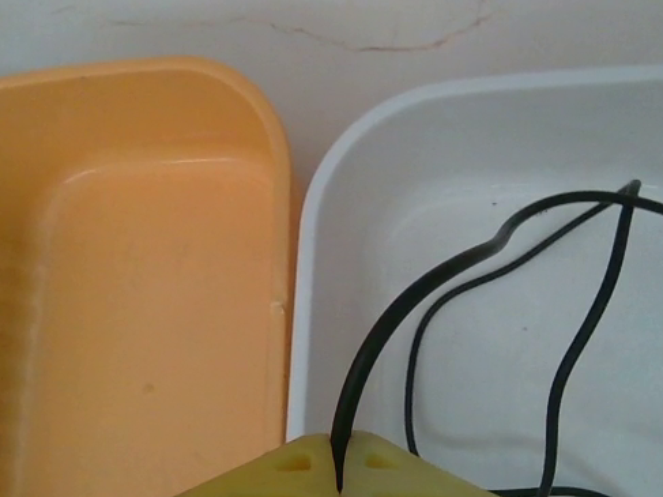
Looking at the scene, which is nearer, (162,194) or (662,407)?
(662,407)

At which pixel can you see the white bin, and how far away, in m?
[444, 94], 0.170 m

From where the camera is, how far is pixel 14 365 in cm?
24.7

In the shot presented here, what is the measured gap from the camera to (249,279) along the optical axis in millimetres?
236

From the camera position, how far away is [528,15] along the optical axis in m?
0.238

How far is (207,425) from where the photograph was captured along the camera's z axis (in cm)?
22.6

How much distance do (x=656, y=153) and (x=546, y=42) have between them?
0.076m

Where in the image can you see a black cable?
[508, 228]

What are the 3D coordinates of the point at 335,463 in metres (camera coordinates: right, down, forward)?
(0.001, 0.032, 0.078)

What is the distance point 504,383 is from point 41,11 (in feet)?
1.011

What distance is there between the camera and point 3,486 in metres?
0.236

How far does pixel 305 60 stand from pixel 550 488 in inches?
8.30

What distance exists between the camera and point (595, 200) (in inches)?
8.09

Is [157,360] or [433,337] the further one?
[157,360]

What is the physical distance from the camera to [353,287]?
0.694ft

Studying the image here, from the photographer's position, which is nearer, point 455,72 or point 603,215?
point 603,215

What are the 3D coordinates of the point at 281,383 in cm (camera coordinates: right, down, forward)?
(-1.5, 4.1, 16.0)

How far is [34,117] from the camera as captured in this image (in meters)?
0.226

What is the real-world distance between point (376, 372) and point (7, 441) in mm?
174
